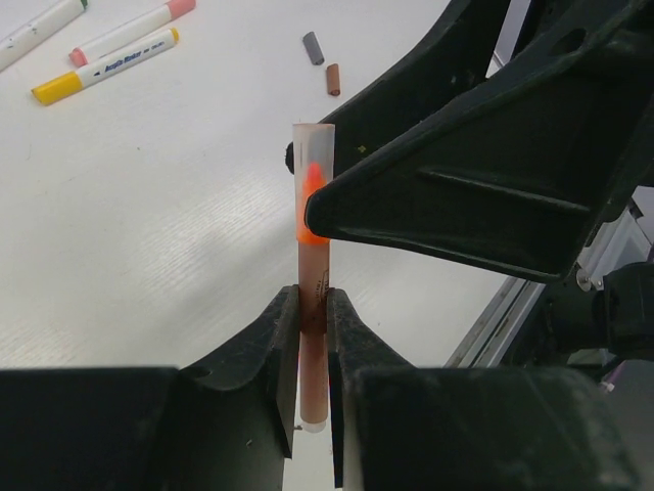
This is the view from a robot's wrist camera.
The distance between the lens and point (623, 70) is 97 millimeters.
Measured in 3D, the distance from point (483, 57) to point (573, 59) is 71 millimeters.
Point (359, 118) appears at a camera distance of 159 millimeters.
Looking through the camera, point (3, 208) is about 253 millimeters away.
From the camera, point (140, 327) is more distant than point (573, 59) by 177 millimeters.
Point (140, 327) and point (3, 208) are 114 millimeters apart.
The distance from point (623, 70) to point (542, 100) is 18 millimeters.
